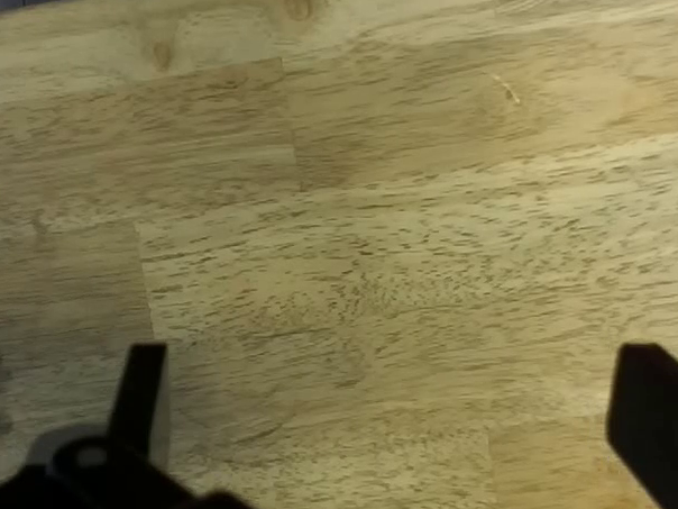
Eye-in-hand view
Input: From where this photo was taken, how far away is the spot at pixel 659,320, in centimeters?
Output: 40.3
Input: Please tell me the depth of the spot at pixel 253,51 as seen from the camera. Use centimeters.
Output: 38.3
Input: please estimate depth for the spot at pixel 423,26
Use centimeters.
Output: 38.4
Input: Compute the depth of the spot at pixel 579,293 in camera coordinates. Use centimeters.
Output: 40.1
Input: How far is it from the spot at pixel 525,224 over to the spot at pixel 253,51, in centimeters?
Output: 15.0
Input: I'd like the distance from the camera to the spot at pixel 525,224. Use centimeters.
Output: 39.7
